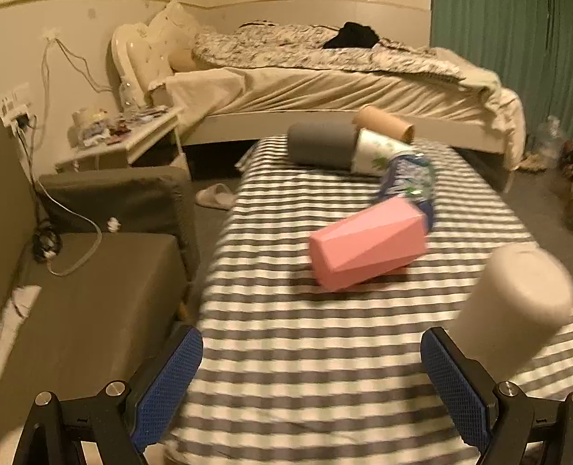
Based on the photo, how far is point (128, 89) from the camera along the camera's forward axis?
2.816 ft

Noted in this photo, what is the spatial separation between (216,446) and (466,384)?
0.157 m

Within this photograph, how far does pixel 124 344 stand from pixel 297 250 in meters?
0.386

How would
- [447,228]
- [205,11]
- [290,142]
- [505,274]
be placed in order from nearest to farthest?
[505,274]
[447,228]
[290,142]
[205,11]

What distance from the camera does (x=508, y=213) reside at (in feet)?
1.072

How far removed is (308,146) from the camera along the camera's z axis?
0.407 meters

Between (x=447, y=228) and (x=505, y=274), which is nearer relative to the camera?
(x=505, y=274)

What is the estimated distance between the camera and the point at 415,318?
0.705 ft

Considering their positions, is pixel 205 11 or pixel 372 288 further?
pixel 205 11

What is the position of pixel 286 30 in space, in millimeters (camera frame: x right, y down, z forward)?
(-32, -1341, 1567)

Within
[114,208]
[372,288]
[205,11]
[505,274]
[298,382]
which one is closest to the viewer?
[505,274]

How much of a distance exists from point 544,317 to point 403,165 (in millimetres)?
231

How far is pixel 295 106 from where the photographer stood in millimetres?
1220

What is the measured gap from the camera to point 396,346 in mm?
197

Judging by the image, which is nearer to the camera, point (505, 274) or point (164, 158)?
point (505, 274)

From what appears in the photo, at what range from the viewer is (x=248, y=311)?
233mm

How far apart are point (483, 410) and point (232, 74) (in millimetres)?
1426

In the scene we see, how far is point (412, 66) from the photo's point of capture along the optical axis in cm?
106.7

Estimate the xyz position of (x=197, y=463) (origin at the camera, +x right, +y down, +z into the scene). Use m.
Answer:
(-0.061, 0.145, 0.133)

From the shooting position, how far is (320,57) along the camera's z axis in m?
1.194

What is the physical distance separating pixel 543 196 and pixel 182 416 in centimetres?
214.1

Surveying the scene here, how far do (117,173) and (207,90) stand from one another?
0.738 m

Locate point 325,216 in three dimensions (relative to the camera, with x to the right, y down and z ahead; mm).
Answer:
(45, -19, 333)
